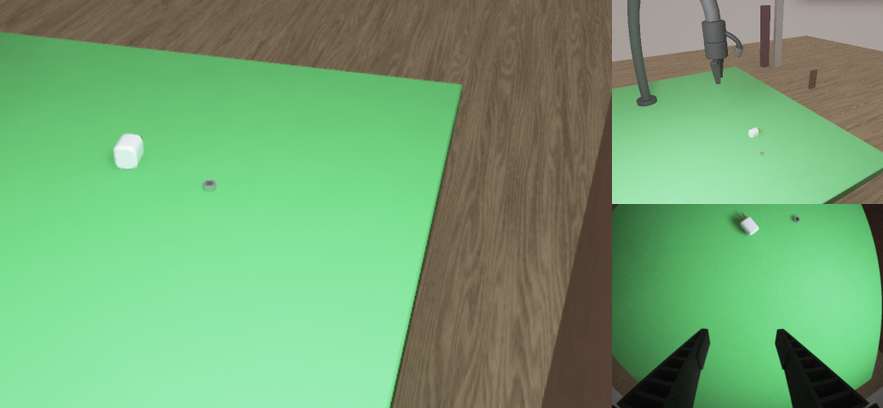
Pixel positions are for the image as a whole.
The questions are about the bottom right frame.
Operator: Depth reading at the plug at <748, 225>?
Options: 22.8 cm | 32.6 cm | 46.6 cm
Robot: 22.8 cm
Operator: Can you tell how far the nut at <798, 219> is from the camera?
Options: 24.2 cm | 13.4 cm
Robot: 24.2 cm
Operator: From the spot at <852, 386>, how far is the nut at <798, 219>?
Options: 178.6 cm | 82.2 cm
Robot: 82.2 cm
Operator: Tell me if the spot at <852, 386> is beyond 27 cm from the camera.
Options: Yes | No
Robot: Yes
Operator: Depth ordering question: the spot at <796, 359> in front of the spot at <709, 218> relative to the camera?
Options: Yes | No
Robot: Yes
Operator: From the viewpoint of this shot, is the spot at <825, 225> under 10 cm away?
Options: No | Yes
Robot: No
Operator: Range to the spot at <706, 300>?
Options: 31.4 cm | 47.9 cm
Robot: 31.4 cm
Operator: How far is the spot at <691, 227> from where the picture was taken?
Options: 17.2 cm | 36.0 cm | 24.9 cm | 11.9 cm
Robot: 24.9 cm
